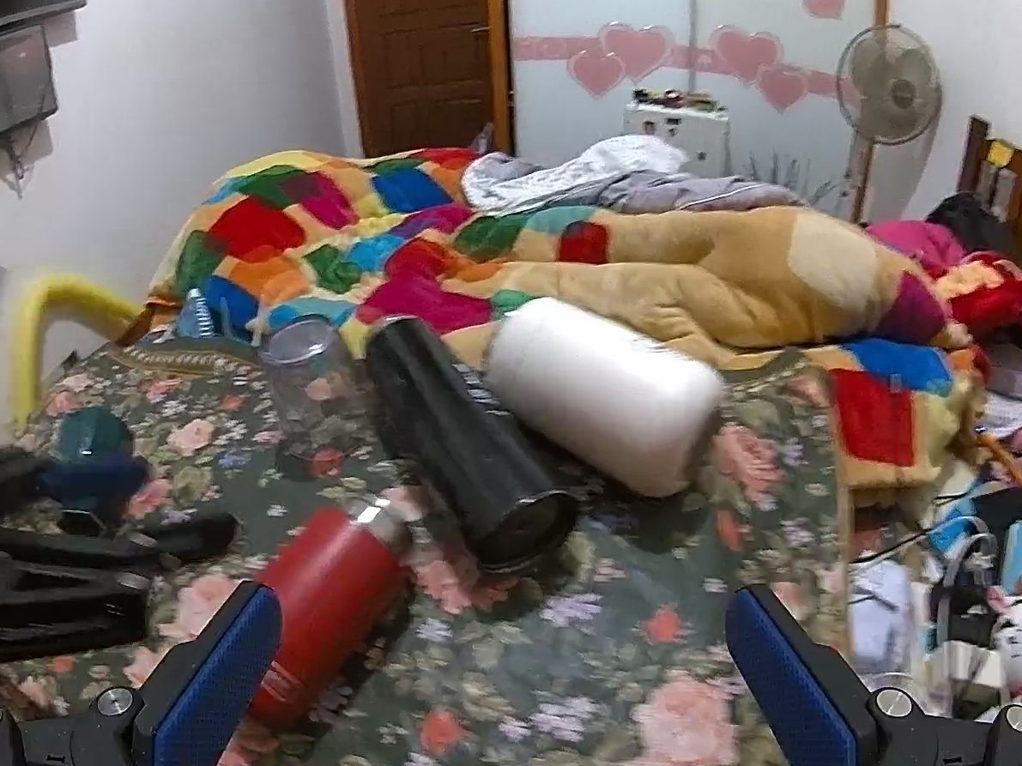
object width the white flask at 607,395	8.1 cm
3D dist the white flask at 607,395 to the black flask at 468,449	8.0 cm
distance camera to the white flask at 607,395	28.3 cm
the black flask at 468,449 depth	27.8 cm
